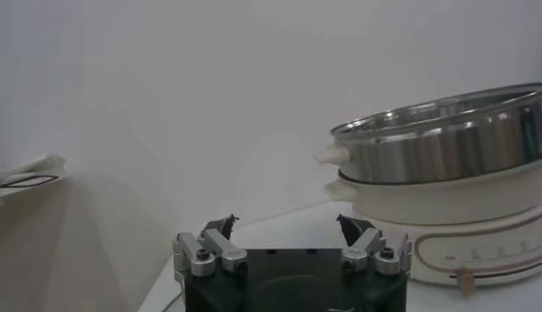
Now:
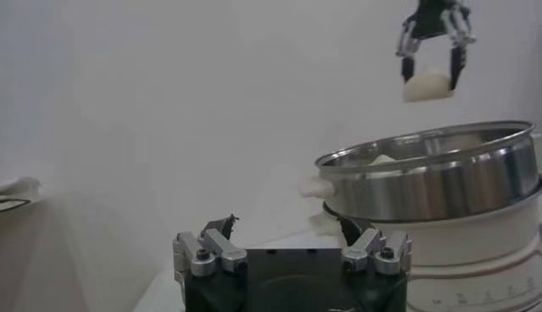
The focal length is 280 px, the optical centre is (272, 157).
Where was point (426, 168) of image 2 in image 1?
[441, 129]
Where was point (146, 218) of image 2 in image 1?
[166, 192]
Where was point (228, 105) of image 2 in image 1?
[241, 80]
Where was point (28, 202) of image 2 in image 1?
[56, 178]
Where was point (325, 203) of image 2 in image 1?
[340, 171]
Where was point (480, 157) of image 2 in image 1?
[496, 116]
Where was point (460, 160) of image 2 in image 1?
[475, 120]
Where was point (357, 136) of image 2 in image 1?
[370, 108]
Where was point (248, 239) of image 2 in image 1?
[264, 212]
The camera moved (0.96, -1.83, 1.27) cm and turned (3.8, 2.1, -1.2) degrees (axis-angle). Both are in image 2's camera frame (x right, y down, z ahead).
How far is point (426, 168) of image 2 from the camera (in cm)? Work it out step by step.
In image 1: (441, 129)
Lens distortion: small
With the camera's turn undone = (441, 129) rotated by (-3.8, -2.1, 1.2) degrees = (427, 151)
Parallax in y = 151 - 168 = -17 px
Pixels from centre = 151 - 157 = -6 px
Depth = (focal length * move down - pixels from centre * move ahead) / parallax = (280 * (-1.83) - (-6) * 1.27) / (-17) = (-512.4 - (-7.62)) / (-17) = -504.78 / (-17) = 29.7 cm
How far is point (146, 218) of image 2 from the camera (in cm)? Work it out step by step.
In image 1: (166, 192)
Lens distortion: small
With the camera's turn undone = (166, 192) rotated by (-3.8, -2.1, 1.2) degrees = (152, 209)
Parallax in y = 209 - 218 = -9 px, too small to triangulate
Depth: about 68.8 cm
